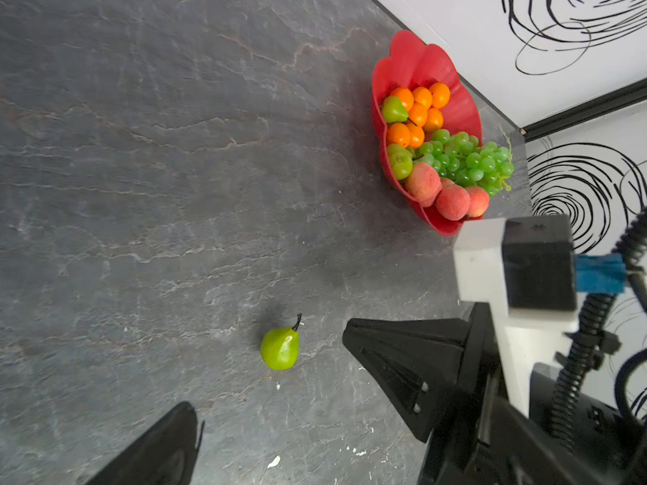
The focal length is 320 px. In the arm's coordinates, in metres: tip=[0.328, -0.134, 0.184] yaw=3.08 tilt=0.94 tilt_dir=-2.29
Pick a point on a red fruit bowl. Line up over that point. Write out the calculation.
Red fruit bowl: at (418, 63)
Where the gripper would land: (181, 357)
Gap right in the image ≈ 0.251 m
Gap up in the image ≈ 0.339 m
Image right, in the arm's axes = (cos(yaw), sin(yaw)) = (cos(3.08), sin(3.08)) = (-0.998, 0.062)
Image up, in the arm's axes = (-sin(yaw), cos(yaw)) = (-0.062, -0.998)
Move = gap right · image right + gap up · image up = 0.251 · (-0.998, 0.062) + 0.339 · (-0.062, -0.998) = (-0.272, -0.323) m
New position = tip + move = (0.328, -0.134) + (-0.272, -0.323) = (0.056, -0.457) m
Distance to move = √((-0.272)² + (-0.323)²) = 0.422 m
Lined up before the move (within 0.02 m)? 0.422 ≥ 0.02, so no
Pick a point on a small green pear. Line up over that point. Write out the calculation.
Small green pear: at (280, 341)
Where the gripper would land: (181, 357)
Gap right in the image ≈ 0.065 m
Gap up in the image ≈ 0.008 m
Image right, in the arm's axes = (cos(yaw), sin(yaw)) = (cos(3.08), sin(3.08)) = (-0.998, 0.062)
Image up, in the arm's axes = (-sin(yaw), cos(yaw)) = (-0.062, -0.998)
Move = gap right · image right + gap up · image up = 0.065 · (-0.998, 0.062) + 0.008 · (-0.062, -0.998) = (-0.065, -0.004) m
New position = tip + move = (0.328, -0.134) + (-0.065, -0.004) = (0.263, -0.138) m
Distance to move = √((-0.065)² + (-0.004)²) = 0.065 m
Lined up before the move (within 0.02 m)? 0.065 ≥ 0.02, so no
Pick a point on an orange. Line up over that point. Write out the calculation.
Orange: at (440, 91)
Where the gripper would land: (181, 357)
Gap right in the image ≈ 0.291 m
Gap up in the image ≈ 0.315 m
Image right, in the arm's axes = (cos(yaw), sin(yaw)) = (cos(3.08), sin(3.08)) = (-0.998, 0.062)
Image up, in the arm's axes = (-sin(yaw), cos(yaw)) = (-0.062, -0.998)
Move = gap right · image right + gap up · image up = 0.291 · (-0.998, 0.062) + 0.315 · (-0.062, -0.998) = (-0.310, -0.296) m
New position = tip + move = (0.328, -0.134) + (-0.310, -0.296) = (0.018, -0.430) m
Distance to move = √((-0.310)² + (-0.296)²) = 0.429 m
Lined up before the move (within 0.02 m)? 0.429 ≥ 0.02, so no
